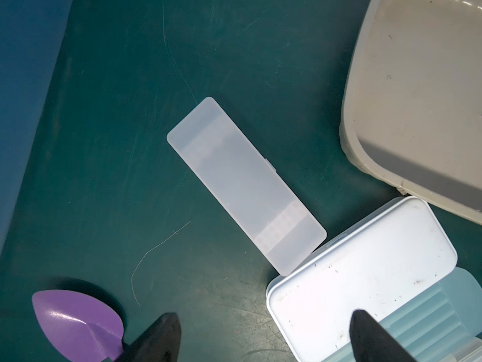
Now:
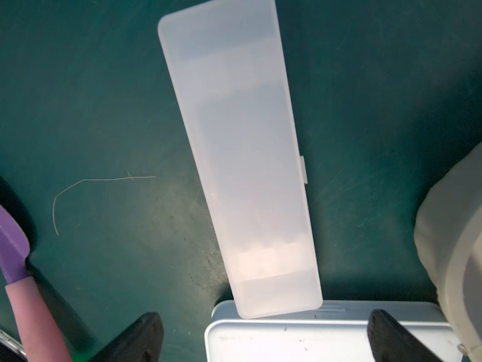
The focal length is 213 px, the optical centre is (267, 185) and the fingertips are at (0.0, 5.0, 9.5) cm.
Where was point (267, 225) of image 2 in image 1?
[267, 204]
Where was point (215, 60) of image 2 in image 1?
[199, 139]
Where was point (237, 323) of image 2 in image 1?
[284, 283]
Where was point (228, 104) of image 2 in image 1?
[214, 156]
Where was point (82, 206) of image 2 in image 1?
[150, 272]
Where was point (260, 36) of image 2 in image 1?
[215, 117]
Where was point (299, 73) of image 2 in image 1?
[242, 123]
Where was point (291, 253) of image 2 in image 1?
[289, 213]
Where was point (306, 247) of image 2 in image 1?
[296, 204]
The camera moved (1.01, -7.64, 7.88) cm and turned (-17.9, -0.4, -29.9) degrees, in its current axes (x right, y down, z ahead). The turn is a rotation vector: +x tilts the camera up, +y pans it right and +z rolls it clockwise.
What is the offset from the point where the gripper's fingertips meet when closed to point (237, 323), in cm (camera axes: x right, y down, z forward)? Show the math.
Match in image 1: (284, 283)
Lens distortion: small
With the camera's turn undone = (284, 283) rotated by (17.9, 0.4, 29.9) degrees = (253, 209)
Shift in y = 209 - 323 = -114 px
Pixels from centre = 209 - 185 = 24 px
Depth = (focal length × move down - pixels from centre × move ahead) / shift = (213 × (-7.64) - 24 × 7.88) / (-114) = (-1627.32 - 189.12) / (-114) = -1816.44 / (-114) = 15.9 cm
Right of the camera ≈ -2.2 cm
Down from the camera ≈ 9.6 cm
From the fingertips = (right, down, depth) - fingertips = (-2.2, 9.6, 15.9) - (0.0, 5.0, 9.5) = (-2.2, 4.6, 6.4) cm
Between the fingers? no
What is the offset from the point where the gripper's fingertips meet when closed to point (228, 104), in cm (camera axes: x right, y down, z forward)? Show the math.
Match in image 1: (214, 156)
Lens distortion: small
With the camera's turn undone = (214, 156) rotated by (17.9, 0.4, 29.9) degrees = (252, 60)
Shift in y = 60 - 104 = -44 px
Pixels from centre = 60 - 185 = -125 px
Depth = (focal length × move down - pixels from centre × move ahead) / shift = (213 × (-7.64) - (-125) × 7.88) / (-44) = (-1627.32 - (-985)) / (-44) = -642.32 / (-44) = 14.6 cm
Right of the camera ≈ -2.7 cm
Down from the camera ≈ -5.3 cm
From the fingertips = (right, down, depth) - fingertips = (-2.7, -5.3, 14.6) - (0.0, 5.0, 9.5) = (-2.7, -10.3, 5.1) cm
Between the fingers? no
